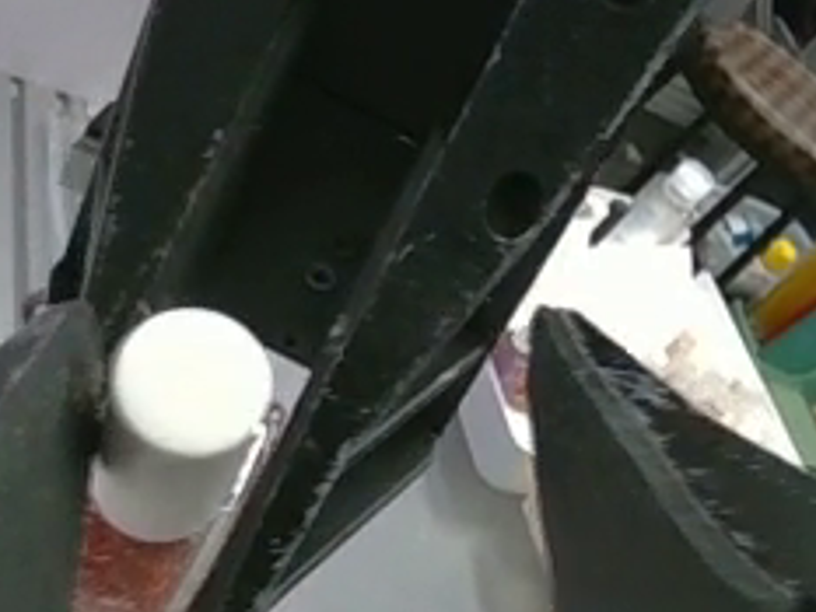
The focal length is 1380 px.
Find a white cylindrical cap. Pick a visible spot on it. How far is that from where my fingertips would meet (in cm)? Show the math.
Where the fingertips would meet: pixel (311, 337), depth ≈ 14.9 cm
White cylindrical cap: pixel (190, 375), depth ≈ 13.8 cm
Forward = object depth - fingertip depth = 13.8 - 14.9 = -1.1 cm
Right of the fingertips ≈ -1.2 cm
Down from the fingertips ≈ 0.3 cm
Total distance = sqrt(forward^2 + right^2 + down^2) = sqrt((-1.1)^2 + (-1.2)^2 + 0.3^2) = 1.7 cm
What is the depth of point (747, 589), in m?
0.075
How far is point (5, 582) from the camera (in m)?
0.101
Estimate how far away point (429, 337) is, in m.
0.185
